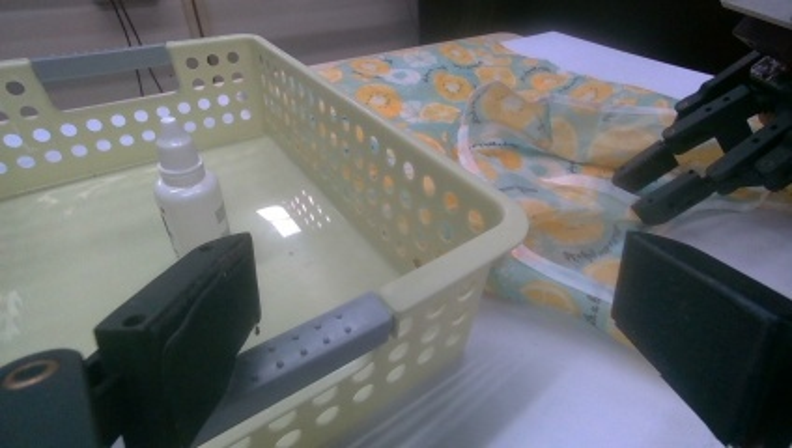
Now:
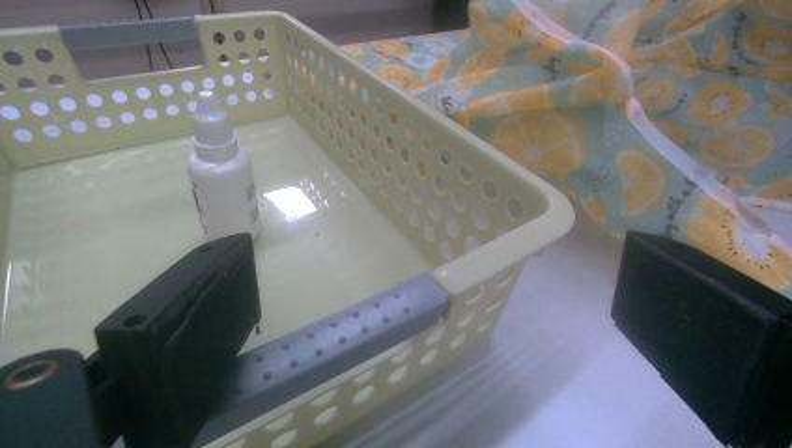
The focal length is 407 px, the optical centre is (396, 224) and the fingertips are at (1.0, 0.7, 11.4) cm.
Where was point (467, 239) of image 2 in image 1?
[434, 253]
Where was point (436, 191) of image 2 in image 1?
[403, 205]
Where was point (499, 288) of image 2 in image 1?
[463, 301]
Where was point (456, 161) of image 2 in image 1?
[419, 175]
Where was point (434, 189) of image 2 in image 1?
[401, 203]
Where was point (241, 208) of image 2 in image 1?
[212, 230]
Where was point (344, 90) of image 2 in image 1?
[314, 109]
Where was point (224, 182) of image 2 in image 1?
[192, 206]
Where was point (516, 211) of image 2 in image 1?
[475, 222]
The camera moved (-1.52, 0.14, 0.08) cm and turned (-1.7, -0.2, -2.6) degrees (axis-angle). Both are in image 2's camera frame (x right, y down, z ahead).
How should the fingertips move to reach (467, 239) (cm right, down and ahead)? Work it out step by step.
Same point in image 1: (434, 253)
Lens distortion: small
Without the rotation = (434, 253) rotated by (1.7, 0.2, 2.6) degrees = (434, 243)
Parallax in x = 434 - 467 = -33 px
Pixels from centre = 434 - 396 = 38 px
Depth = (focal length * move right - pixels from centre * move ahead) / parallax = (407 * (-1.52) - 38 * 0.08) / (-33) = (-618.64 - 3.04) / (-33) = -621.68 / (-33) = 18.8 cm
Right of the camera = (x - centre x) * depth / focal length = (467 - 396) * 18.8 / 407 = 3.3 cm
Down from the camera = (y - centre y) * depth / focal length = (239 - 224) * 18.8 / 407 = 0.7 cm
Offset = (right, down, depth) - fingertips = (3.3, 0.7, 18.8) - (1.0, 0.7, 11.4) = (2.3, 0.0, 7.4) cm
Would closing now pinch that exact spot? no
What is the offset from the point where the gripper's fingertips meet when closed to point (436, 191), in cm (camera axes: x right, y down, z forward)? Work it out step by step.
Same point in image 1: (403, 205)
Lens distortion: small
Without the rotation = (403, 205) rotated by (1.7, 0.2, 2.6) degrees = (406, 193)
Parallax in x = 406 - 436 = -30 px
Pixels from centre = 406 - 396 = 10 px
Depth = (focal length * move right - pixels from centre * move ahead) / parallax = (407 * (-1.52) - 10 * 0.08) / (-30) = (-618.64 - 0.8) / (-30) = -619.44 / (-30) = 20.6 cm
Right of the camera = (x - centre x) * depth / focal length = (436 - 396) * 20.6 / 407 = 2.0 cm
Down from the camera = (y - centre y) * depth / focal length = (191 - 224) * 20.6 / 407 = -1.7 cm
Offset = (right, down, depth) - fingertips = (2.0, -1.7, 20.6) - (1.0, 0.7, 11.4) = (1.0, -2.4, 9.2) cm
Would closing now pinch that exact spot? no
